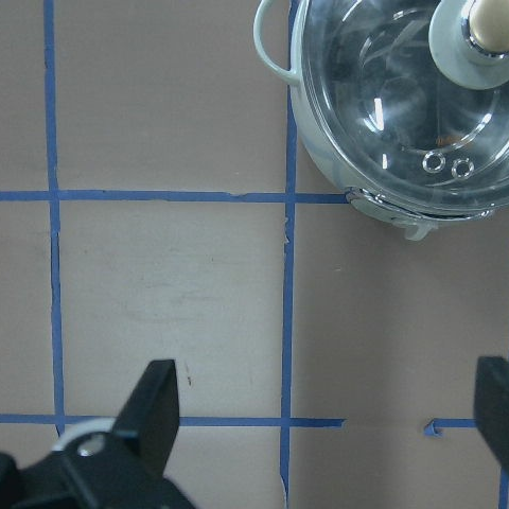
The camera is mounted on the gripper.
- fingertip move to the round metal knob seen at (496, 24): right: 0.11 metres, up: 0.14 metres, forward: 0.18 metres
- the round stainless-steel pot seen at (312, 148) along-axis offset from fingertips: 0.28 metres
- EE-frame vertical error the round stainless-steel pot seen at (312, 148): up: 0.07 metres
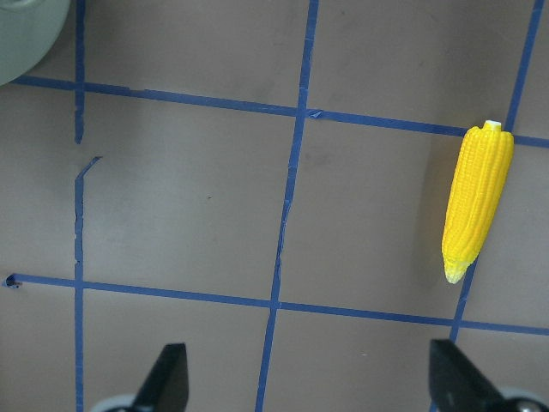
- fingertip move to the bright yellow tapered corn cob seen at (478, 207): right: 0.20 metres, up: 0.03 metres, forward: 0.27 metres
